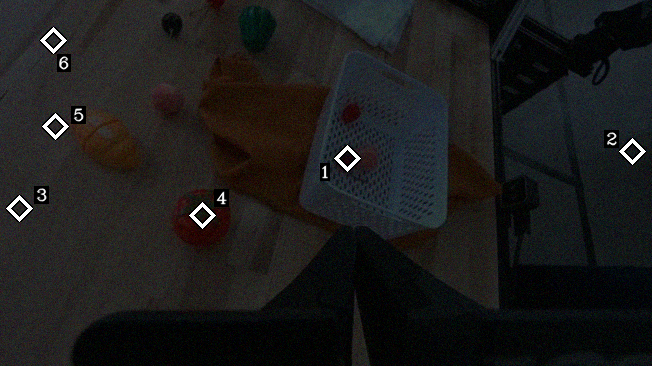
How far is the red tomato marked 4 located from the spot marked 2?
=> 337.0 centimetres
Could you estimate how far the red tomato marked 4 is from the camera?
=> 30.7 centimetres
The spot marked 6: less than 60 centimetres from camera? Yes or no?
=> yes
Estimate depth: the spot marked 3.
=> 29.8 centimetres
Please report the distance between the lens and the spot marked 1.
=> 40.7 centimetres
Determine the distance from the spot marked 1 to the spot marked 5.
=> 30.5 centimetres
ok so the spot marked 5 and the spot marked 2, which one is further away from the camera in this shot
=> the spot marked 2
